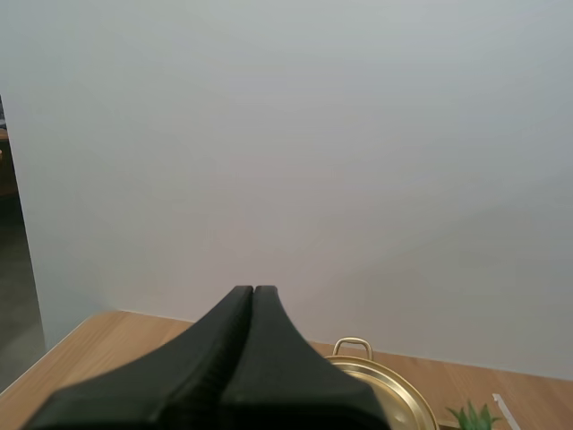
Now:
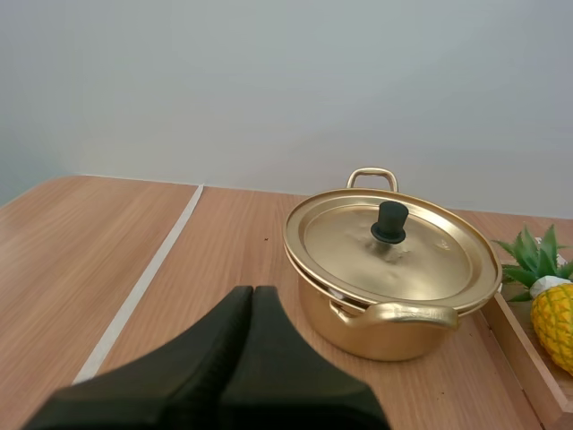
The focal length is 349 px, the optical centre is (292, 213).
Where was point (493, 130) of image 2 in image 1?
[453, 301]
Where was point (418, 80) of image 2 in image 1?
[392, 262]
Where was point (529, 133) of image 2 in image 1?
[481, 305]
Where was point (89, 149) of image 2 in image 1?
[131, 291]
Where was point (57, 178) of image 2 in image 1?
[101, 312]
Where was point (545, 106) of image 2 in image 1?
[490, 286]
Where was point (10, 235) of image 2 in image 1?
[66, 373]
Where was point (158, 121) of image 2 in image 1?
[189, 275]
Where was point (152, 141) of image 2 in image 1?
[183, 289]
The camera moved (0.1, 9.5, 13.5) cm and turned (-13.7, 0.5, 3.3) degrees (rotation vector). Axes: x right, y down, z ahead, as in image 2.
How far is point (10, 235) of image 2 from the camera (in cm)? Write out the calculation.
Match in image 1: (66, 373)
Lens distortion: small
Corrected for the turn = (66, 373) rotated by (13.7, -0.5, -3.3) degrees = (86, 293)
Shift in x = 86 - 10 = 76 px
Pixels from centre = 86 - 292 = -206 px
Depth = (focal length * move right - pixels from centre * move ahead) / shift = (349 * 0.1 - (-206) * 13.5) / 76 = (34.9 - (-2781)) / 76 = 2815.9 / 76 = 37.1 cm
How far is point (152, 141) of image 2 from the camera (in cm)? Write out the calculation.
Match in image 1: (183, 289)
Lens distortion: small
Corrected for the turn = (183, 289) rotated by (13.7, -0.5, -3.3) degrees = (184, 211)
Shift in y = 211 - 141 = 70 px
Pixels from centre = 211 - 213 = -2 px
Depth = (focal length * move down - pixels from centre * move ahead) / shift = (349 * 9.5 - (-2) * 13.5) / 70 = (3315.5 - (-27)) / 70 = 3342.5 / 70 = 47.8 cm
